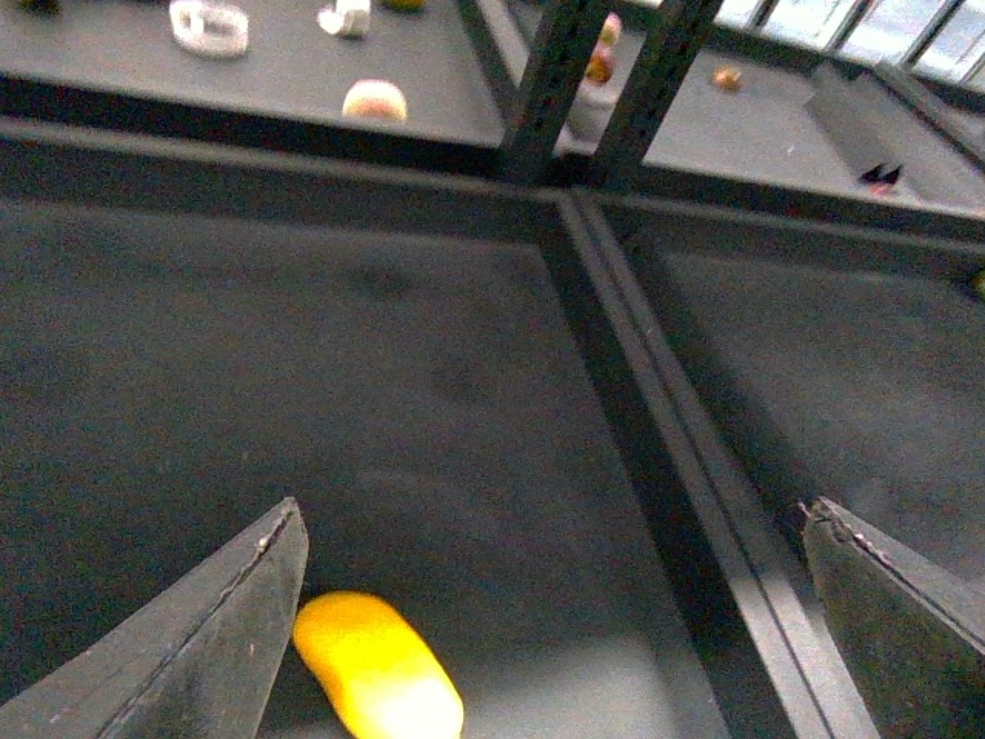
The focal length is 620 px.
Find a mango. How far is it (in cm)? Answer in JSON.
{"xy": [376, 665], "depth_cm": 35.0}
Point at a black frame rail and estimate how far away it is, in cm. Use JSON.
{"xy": [645, 414], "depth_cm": 54.2}
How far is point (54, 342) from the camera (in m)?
0.485
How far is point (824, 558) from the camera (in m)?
0.095
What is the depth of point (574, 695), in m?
0.425
